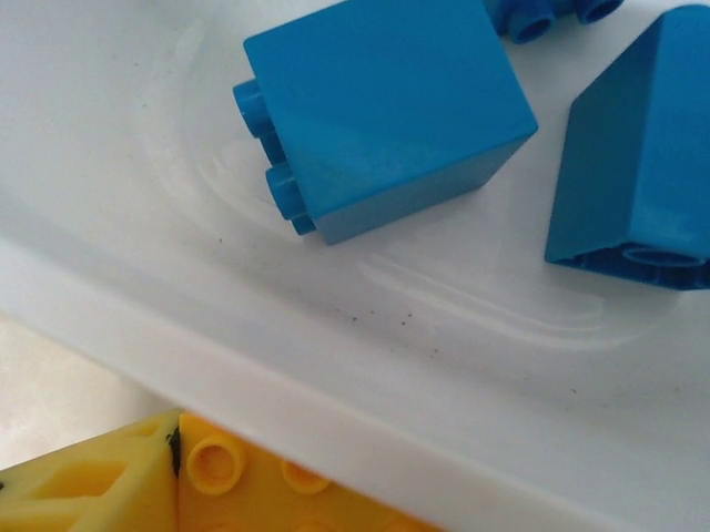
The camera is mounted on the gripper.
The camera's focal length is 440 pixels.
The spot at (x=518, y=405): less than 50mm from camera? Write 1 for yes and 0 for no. 0
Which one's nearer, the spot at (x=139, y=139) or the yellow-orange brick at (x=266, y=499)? It looks like the yellow-orange brick at (x=266, y=499) is nearer.
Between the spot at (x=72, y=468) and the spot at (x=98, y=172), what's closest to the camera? The closer one is the spot at (x=72, y=468).
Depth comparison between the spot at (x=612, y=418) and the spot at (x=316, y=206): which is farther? The spot at (x=612, y=418) is the farther one.
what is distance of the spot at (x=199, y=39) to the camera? It's roughly 102mm from the lens.
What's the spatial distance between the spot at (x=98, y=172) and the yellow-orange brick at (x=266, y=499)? The distance is about 83mm.
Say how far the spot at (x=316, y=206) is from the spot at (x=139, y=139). I'd say 62mm.
